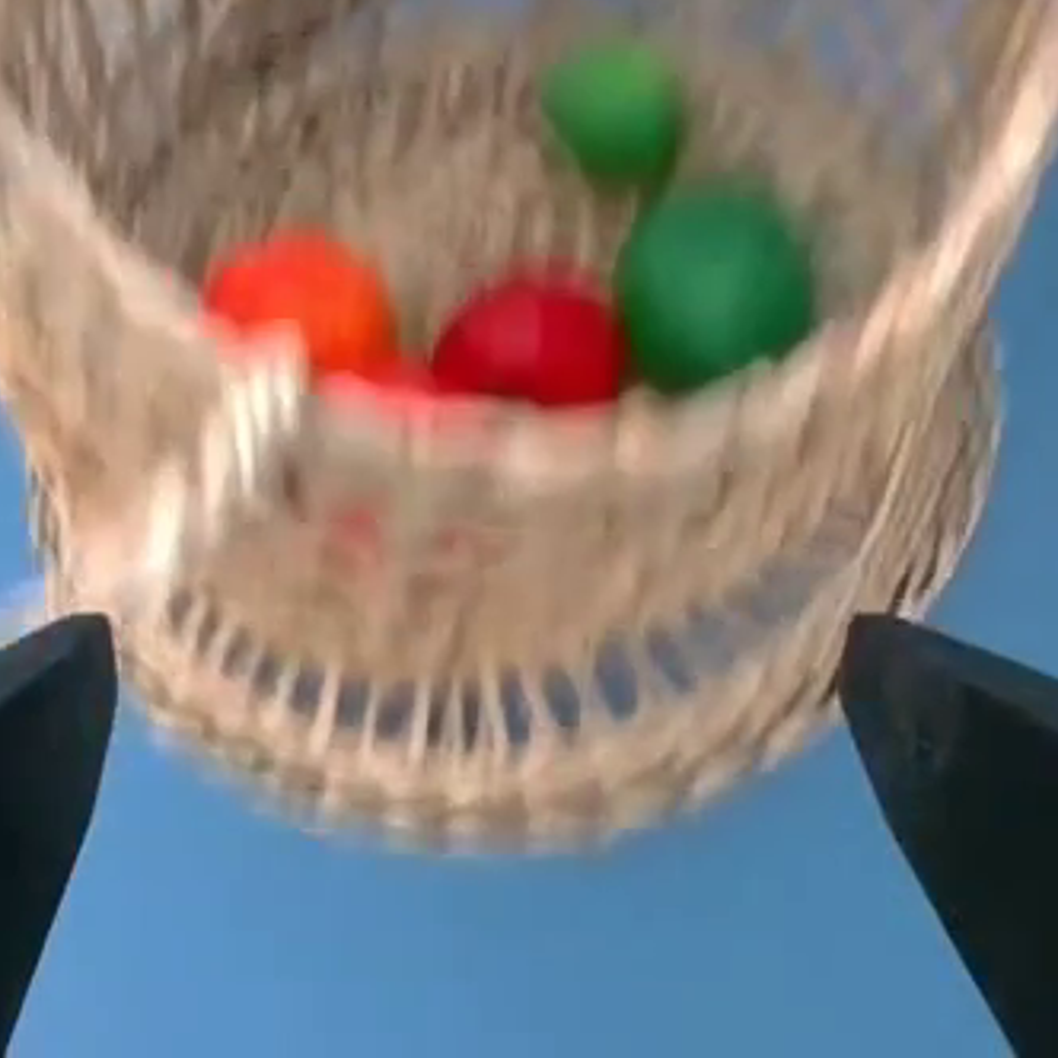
measured depth of the green lime located at column 613, row 100	39.2 cm
the red fruit located at column 527, row 345 camera range	33.5 cm
the green lime located at column 613, row 100 physical width	5.2 cm
the red fruit located at column 527, row 345 real width	5.8 cm
the basket located at column 479, row 610 range from camera	24.4 cm
